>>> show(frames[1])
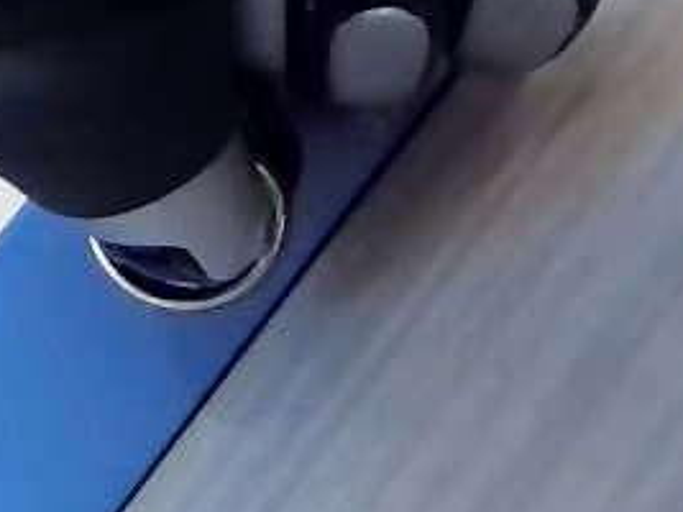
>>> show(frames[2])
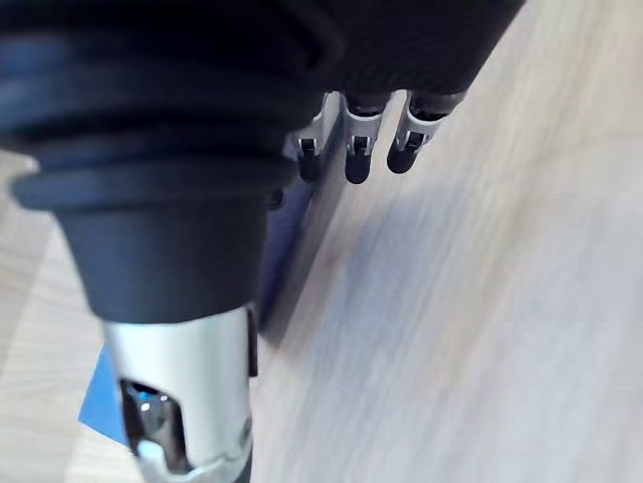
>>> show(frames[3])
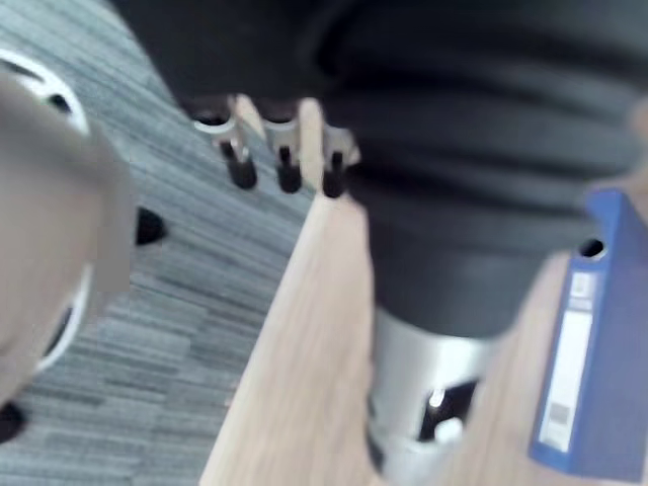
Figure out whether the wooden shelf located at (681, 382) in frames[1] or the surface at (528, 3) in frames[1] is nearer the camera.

Of the surface at (528, 3) in frames[1] and the wooden shelf located at (681, 382) in frames[1], the one in front from the camera's view is the wooden shelf located at (681, 382) in frames[1].

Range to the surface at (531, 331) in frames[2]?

The range from the camera to the surface at (531, 331) in frames[2] is 4.5 in.

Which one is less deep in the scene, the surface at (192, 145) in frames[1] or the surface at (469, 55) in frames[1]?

Between the surface at (192, 145) in frames[1] and the surface at (469, 55) in frames[1], the one more in the foreground is the surface at (192, 145) in frames[1].

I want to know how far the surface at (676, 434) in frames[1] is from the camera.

Along the camera's viewing axis, the surface at (676, 434) in frames[1] is 3.3 in out.

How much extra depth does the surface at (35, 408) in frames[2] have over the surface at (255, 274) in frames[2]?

From the viewpoint, the surface at (35, 408) in frames[2] is farther than the surface at (255, 274) in frames[2] by approximately 10.9 in.

